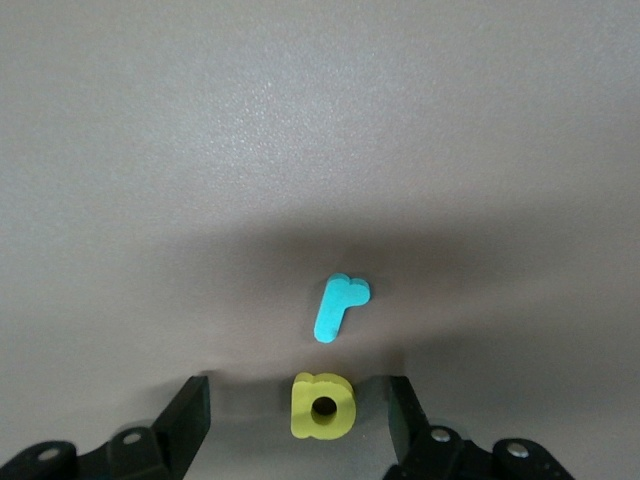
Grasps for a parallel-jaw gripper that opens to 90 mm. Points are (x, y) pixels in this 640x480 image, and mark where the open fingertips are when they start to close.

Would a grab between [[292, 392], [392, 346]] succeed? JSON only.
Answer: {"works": false, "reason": "slips"}

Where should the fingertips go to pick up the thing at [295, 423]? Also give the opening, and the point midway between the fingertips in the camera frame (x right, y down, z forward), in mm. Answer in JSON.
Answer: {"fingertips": [[265, 401], [382, 405]], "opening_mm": 47, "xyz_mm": [0, 64, 154]}

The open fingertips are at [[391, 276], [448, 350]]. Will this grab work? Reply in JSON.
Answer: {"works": false, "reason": "misses"}

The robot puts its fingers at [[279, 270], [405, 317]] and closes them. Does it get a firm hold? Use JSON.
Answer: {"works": true}

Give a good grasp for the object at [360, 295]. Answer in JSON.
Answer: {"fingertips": [[292, 293], [388, 319]]}

